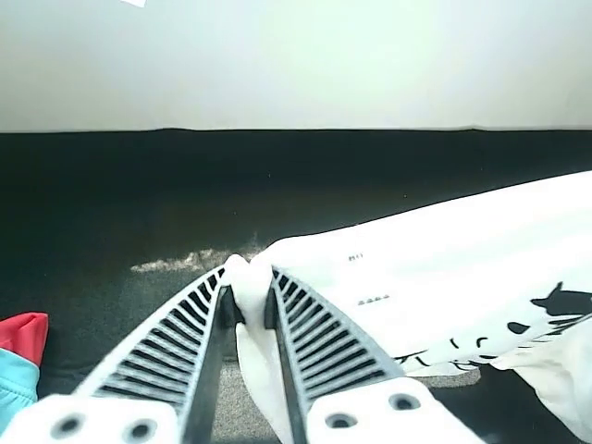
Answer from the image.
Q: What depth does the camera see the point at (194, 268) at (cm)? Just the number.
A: 48.3
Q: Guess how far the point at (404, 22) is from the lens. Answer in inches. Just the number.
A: 17.3
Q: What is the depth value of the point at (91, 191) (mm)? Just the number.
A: 550
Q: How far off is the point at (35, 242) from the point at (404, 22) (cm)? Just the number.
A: 48.3
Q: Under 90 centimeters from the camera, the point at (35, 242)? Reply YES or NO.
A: YES
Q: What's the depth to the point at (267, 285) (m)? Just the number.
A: 0.127
